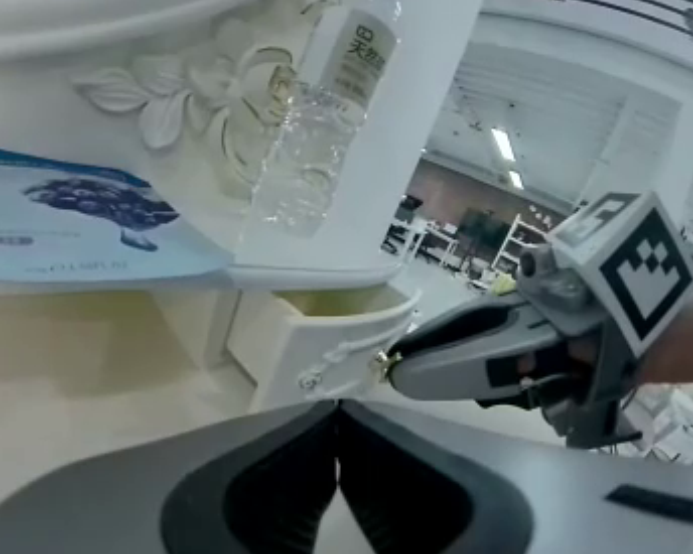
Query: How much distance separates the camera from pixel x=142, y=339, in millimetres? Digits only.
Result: 180
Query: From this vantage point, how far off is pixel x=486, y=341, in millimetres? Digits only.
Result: 171
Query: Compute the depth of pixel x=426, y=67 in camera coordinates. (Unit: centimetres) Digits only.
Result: 42.7
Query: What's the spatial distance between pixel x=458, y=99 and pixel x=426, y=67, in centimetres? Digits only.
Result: 363.6
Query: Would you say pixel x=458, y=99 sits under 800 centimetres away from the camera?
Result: Yes.
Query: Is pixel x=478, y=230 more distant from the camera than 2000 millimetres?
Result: Yes.
